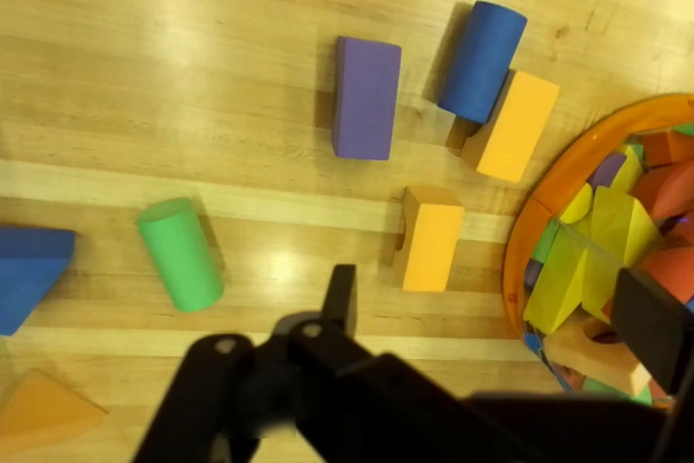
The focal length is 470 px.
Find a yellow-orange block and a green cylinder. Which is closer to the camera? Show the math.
Yellow-orange block: pixel (433, 208), depth ≈ 35.1 cm
Green cylinder: pixel (170, 229), depth ≈ 31.6 cm
Comparison: 31.6 < 35.1
Closer to the camera: green cylinder
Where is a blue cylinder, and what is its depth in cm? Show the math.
Pixel: (495, 24)
Edge pixels: (457, 52), (507, 71)
Apparent size = √((507 − 457)² + (71 − 52)²) = 53 px
True size ≈ 3.7 cm
Depth = focal length × true size / apparent size = 470 × 3.7 / 53 = 32.8 cm
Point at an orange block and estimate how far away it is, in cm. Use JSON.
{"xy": [667, 190], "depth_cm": 33.4}
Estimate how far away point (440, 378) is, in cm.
48.1
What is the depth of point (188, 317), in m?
0.39
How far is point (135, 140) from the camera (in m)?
0.32
